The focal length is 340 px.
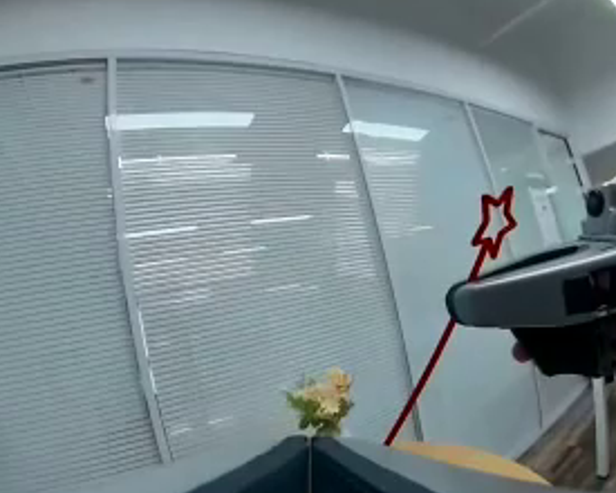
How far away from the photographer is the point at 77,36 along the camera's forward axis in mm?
1135

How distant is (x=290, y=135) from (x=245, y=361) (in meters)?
0.967

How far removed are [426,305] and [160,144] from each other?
4.529 ft

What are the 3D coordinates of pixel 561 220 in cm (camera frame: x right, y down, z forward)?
(213.1, -24.9, 247.9)

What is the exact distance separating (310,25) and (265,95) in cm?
60.6

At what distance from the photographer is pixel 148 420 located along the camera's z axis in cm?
98.3

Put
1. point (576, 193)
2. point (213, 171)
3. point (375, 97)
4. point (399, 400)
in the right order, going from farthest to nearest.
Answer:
point (576, 193) > point (375, 97) > point (399, 400) > point (213, 171)

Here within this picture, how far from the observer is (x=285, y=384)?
1211 mm

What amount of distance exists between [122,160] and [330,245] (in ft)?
2.897

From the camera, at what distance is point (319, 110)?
1.565 m

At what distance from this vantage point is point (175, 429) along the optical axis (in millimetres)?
1011

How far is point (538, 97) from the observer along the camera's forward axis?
2.816 m

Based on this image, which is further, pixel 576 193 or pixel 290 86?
pixel 576 193

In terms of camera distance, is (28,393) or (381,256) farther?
(381,256)

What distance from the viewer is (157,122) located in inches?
48.14

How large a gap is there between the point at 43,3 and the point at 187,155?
39.78 inches

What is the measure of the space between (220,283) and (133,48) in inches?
41.78

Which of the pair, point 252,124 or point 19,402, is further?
point 252,124

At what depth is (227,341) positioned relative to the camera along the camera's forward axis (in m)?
1.158

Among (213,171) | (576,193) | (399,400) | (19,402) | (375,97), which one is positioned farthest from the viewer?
(576,193)

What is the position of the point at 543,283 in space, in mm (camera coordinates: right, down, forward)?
(119, 17, 150)

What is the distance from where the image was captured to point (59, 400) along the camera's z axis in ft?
2.846

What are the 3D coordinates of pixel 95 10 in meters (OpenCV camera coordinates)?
(-0.922, -1.056, 1.190)
